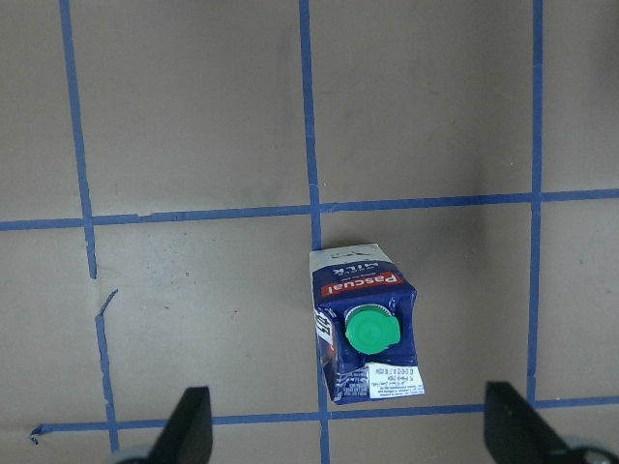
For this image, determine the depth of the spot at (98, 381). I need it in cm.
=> about 51.3 cm
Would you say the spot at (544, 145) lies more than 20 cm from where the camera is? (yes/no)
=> yes
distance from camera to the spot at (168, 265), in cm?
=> about 49.2 cm
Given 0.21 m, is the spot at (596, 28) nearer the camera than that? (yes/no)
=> no
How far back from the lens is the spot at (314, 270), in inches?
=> about 15.3 in
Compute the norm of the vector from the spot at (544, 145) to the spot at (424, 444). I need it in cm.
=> about 36.1 cm
